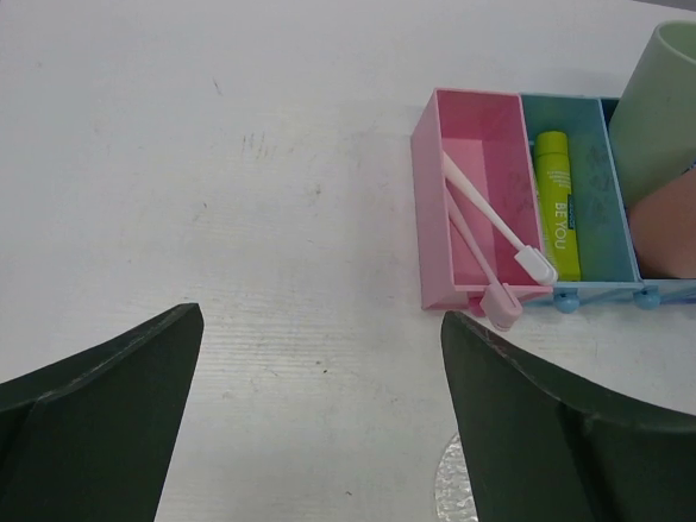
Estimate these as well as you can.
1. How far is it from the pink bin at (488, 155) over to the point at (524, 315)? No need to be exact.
Roughly 15 cm.
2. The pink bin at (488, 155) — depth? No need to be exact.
The camera is 43 cm from the pink bin at (488, 155).
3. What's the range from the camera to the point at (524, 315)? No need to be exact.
About 41 cm.
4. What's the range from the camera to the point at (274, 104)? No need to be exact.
Estimated at 42 cm.
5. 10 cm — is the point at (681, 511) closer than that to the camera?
Yes.
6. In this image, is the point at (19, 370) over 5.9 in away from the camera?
Yes.
